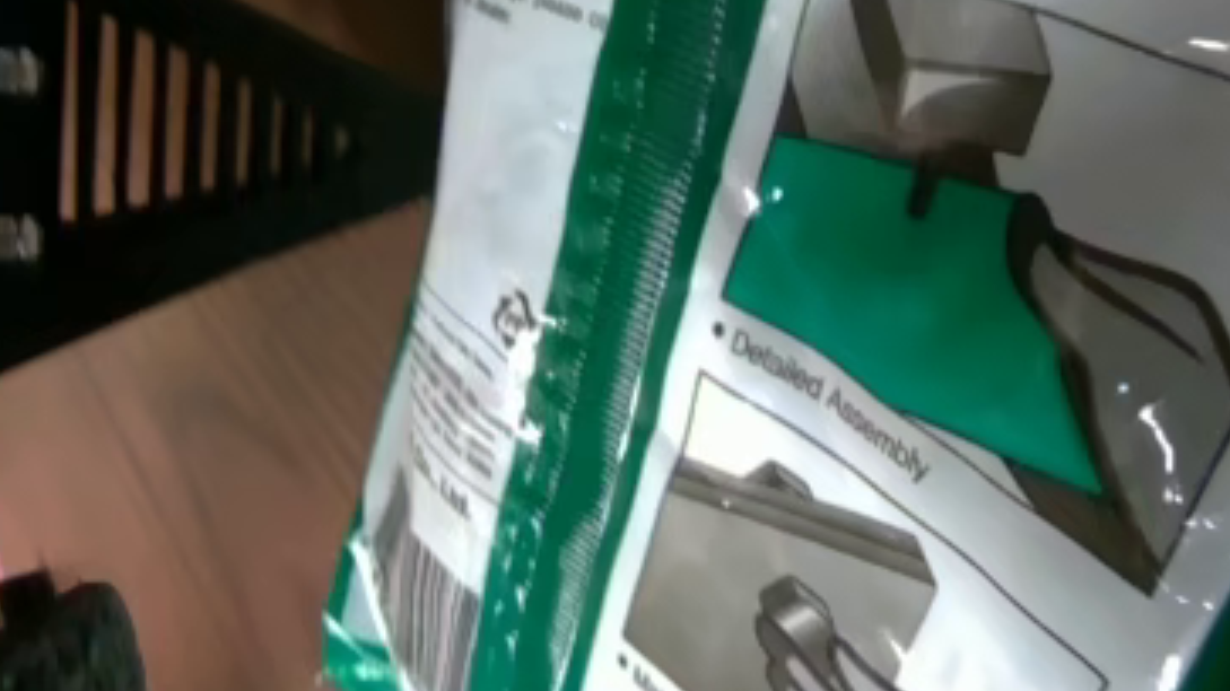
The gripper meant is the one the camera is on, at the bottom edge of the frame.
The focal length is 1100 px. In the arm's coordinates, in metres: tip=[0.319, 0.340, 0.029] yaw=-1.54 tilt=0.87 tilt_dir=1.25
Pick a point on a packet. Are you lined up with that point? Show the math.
Packet: pixel (1055, 8)
Spot straight below the gripper: (848, 586)
Offset right in the image ~ 0.020 m
Offset up in the image ~ 0.056 m
Image right, in the arm's axes = (cos(yaw), sin(yaw)) = (cos(-1.54), sin(-1.54)) = (0.031, -1.000)
Image up, in the arm's axes = (-sin(yaw), cos(yaw)) = (1.000, 0.031)
Move = offset right * image right + offset up * image up = 0.020 * (0.031, -1.000) + 0.056 * (1.000, 0.031) = (0.057, -0.018) m
New position = tip + move = (0.319, 0.340) + (0.057, -0.018) = (0.376, 0.322) m
Length of the move = sqrt(0.057**2 + (-0.018)**2) = 0.060 m
Lined up (within 0.02 m)? 0.060 >= 0.02, so no
